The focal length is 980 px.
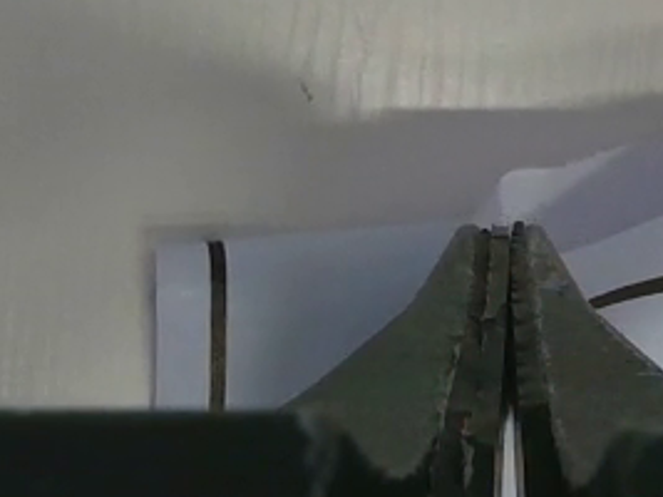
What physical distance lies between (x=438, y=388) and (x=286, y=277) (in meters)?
0.110

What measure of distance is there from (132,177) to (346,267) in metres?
0.044

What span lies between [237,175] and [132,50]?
2.9cm

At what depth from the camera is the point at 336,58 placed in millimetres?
183

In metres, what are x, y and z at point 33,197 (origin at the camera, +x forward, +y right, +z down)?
(0.175, -0.049, -0.009)

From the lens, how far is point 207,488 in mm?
34

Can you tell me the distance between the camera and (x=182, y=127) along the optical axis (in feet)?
0.586

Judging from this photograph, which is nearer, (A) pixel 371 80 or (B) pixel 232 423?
(B) pixel 232 423

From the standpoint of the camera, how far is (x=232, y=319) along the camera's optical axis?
19.2cm

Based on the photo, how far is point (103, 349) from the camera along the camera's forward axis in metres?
0.187

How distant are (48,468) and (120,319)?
153mm

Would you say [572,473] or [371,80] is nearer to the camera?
[572,473]

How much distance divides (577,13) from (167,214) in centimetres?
9.0

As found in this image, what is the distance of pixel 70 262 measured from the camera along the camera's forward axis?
18.1 cm

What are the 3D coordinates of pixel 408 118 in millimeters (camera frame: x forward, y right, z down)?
(190, 15, -26)

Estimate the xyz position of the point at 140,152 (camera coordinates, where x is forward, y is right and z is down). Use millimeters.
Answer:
(178, -33, -17)

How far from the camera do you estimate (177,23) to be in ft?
0.567

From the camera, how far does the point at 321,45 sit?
0.594 ft

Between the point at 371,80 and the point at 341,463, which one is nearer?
the point at 341,463

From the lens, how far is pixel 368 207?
19.3cm
